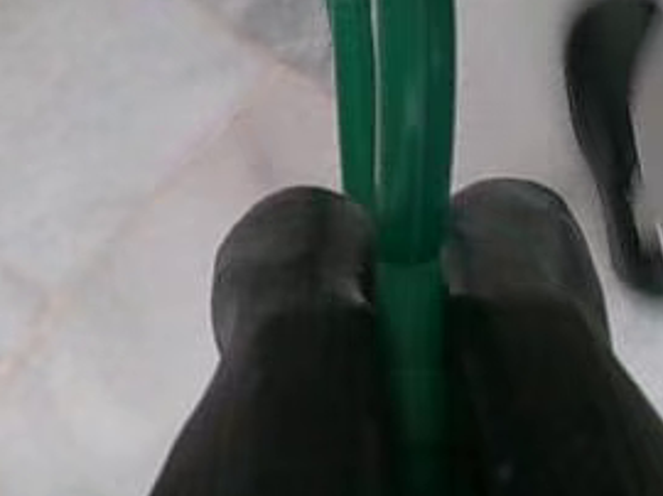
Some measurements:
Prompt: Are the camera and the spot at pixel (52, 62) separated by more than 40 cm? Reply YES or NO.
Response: YES

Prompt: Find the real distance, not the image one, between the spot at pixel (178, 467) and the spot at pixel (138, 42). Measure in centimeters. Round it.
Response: About 60 cm

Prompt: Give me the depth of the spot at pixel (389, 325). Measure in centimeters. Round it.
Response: About 8 cm

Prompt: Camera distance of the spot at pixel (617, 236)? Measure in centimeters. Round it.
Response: About 60 cm

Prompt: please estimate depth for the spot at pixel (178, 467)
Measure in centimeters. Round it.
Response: About 7 cm

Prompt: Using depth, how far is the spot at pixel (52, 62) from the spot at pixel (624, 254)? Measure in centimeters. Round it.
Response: About 39 cm

